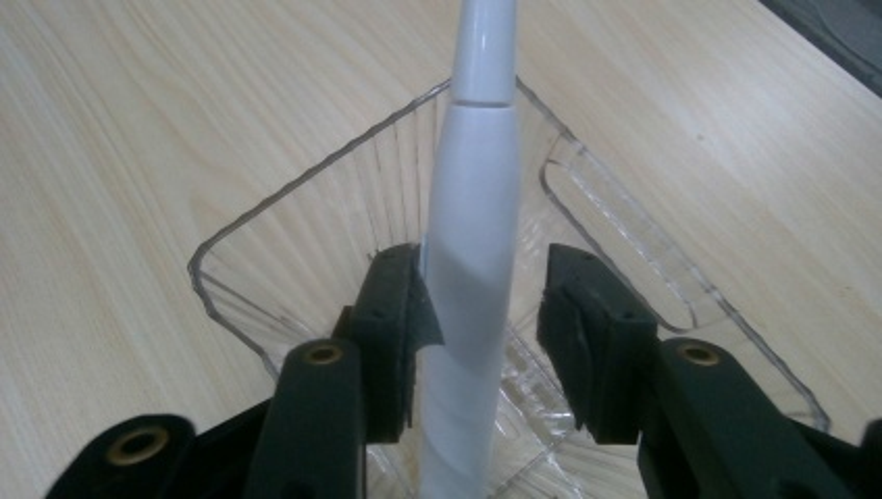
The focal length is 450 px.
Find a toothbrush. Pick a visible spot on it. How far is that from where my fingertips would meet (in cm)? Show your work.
Where the fingertips would meet: pixel (476, 275), depth ≈ 11.2 cm
Toothbrush: pixel (467, 265), depth ≈ 8.9 cm
Ahead = object depth − fingertip depth = 8.9 − 11.2 = -2.3 cm
Right of the fingertips ≈ -0.4 cm
Down from the fingertips ≈ -0.3 cm
Distance = √(ahead² + right² + down²) = √((-2.3)² + (-0.4)² + (-0.3)²) = 2.4 cm
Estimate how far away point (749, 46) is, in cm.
27.8
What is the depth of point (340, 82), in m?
0.249
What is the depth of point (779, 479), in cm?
4.8
